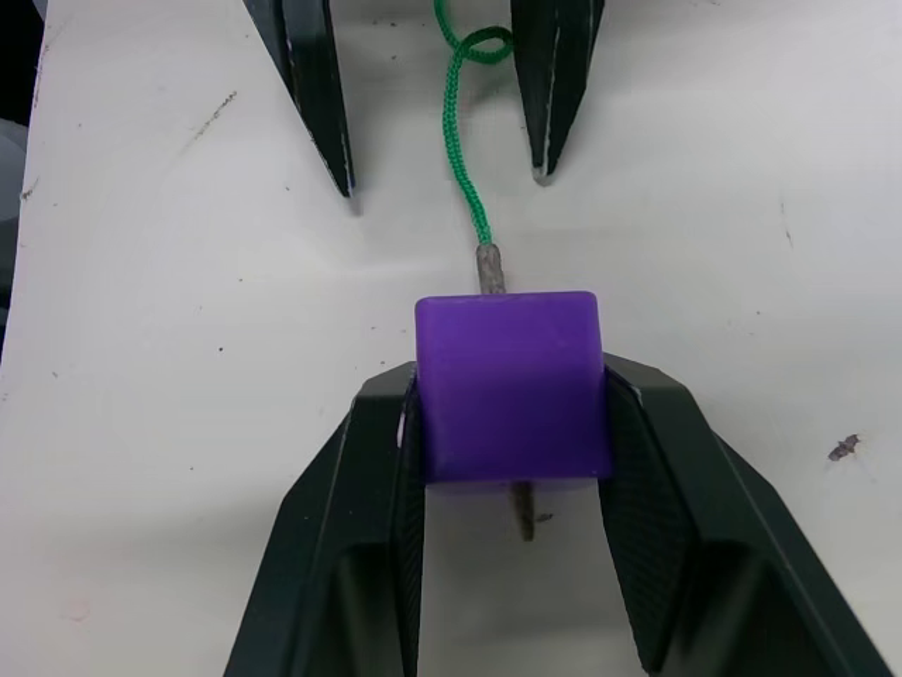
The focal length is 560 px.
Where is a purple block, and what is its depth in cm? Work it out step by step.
Location: (509, 363)
Edges: (508, 295), (517, 480)
Apparent size = sqrt((517 - 508)^2 + (480 - 295)^2) = 185 px
Actual size ≈ 2.7 cm
Distance from the camera = focal length * actual size / apparent size = 560 * 2.7 / 185 = 8.2 cm
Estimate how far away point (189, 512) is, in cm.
10.1
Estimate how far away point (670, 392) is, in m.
0.07
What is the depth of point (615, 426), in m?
0.08
